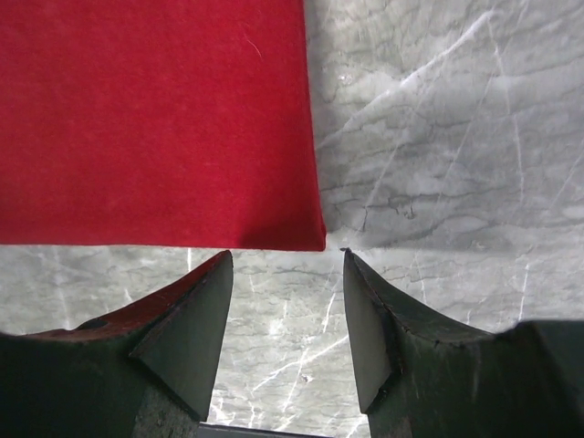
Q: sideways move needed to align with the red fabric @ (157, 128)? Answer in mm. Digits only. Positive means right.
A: -48
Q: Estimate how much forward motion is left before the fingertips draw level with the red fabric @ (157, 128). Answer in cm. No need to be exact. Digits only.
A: 3
